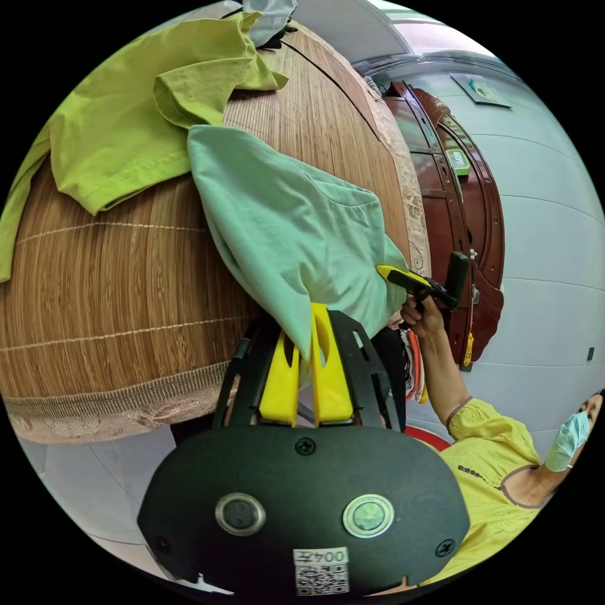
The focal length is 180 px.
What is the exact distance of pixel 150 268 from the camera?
0.186 metres

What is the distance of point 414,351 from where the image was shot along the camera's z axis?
1351 mm

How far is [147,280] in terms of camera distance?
0.607ft

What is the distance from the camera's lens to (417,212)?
54.46 inches

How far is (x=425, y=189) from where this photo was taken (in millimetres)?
1408

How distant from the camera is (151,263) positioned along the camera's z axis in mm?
187
